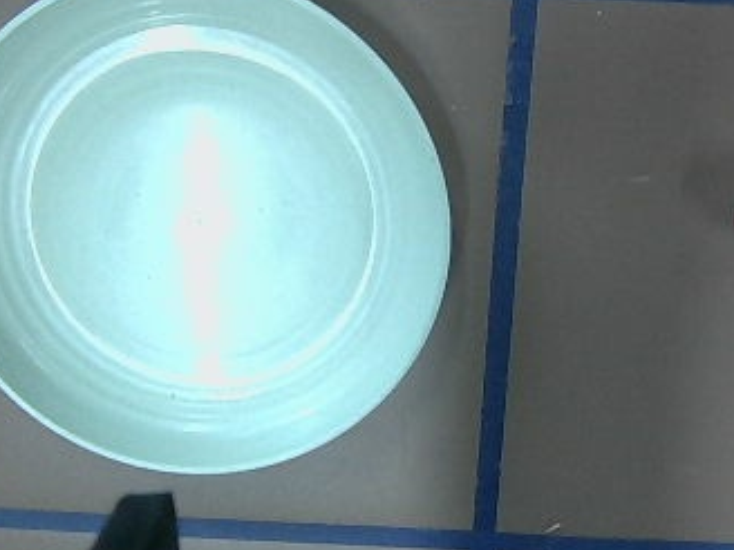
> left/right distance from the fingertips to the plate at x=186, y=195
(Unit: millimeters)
left by 107 mm
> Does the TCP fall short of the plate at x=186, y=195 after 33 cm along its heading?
no
